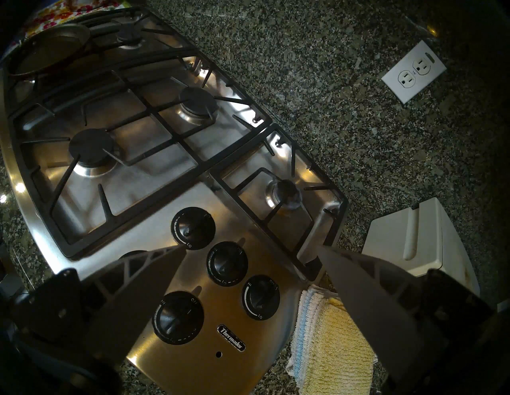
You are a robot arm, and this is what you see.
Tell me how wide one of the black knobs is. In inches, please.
About 2.6 inches, judging by the image.

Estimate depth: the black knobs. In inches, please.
I'd say 11.3 inches.

